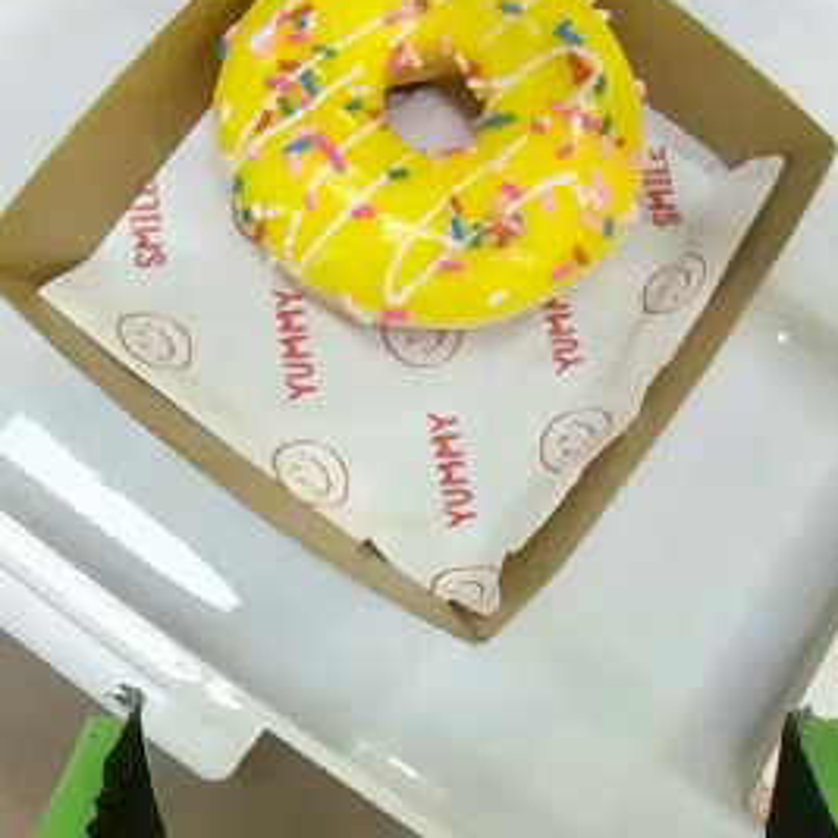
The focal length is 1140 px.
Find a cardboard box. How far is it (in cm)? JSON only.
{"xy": [698, 76], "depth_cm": 25.3}
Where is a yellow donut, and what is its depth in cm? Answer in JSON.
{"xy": [459, 233], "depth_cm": 22.5}
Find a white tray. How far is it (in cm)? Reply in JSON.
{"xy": [560, 751], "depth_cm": 24.1}
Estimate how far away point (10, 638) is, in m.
0.238
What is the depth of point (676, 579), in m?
0.252
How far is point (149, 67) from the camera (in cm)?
22.7
